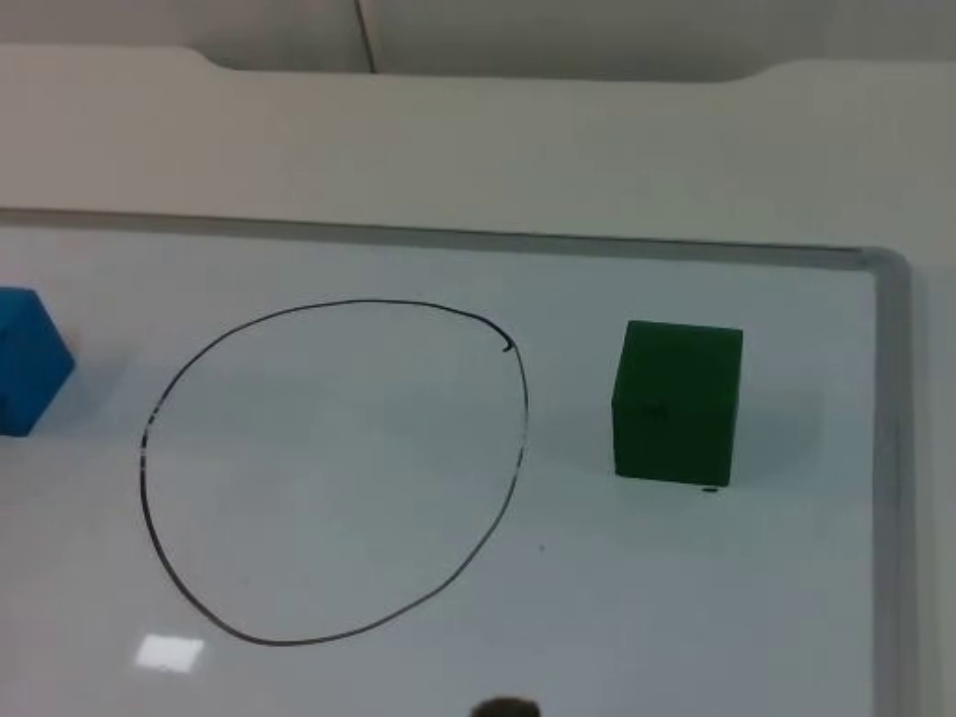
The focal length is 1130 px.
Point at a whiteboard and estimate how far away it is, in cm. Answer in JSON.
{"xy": [699, 640], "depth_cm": 43.5}
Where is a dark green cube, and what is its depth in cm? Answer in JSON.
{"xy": [675, 399], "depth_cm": 45.1}
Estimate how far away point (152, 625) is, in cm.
46.0
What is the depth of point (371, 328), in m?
0.572
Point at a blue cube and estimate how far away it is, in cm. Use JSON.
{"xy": [32, 356], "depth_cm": 53.7}
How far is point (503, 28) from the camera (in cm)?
75.4
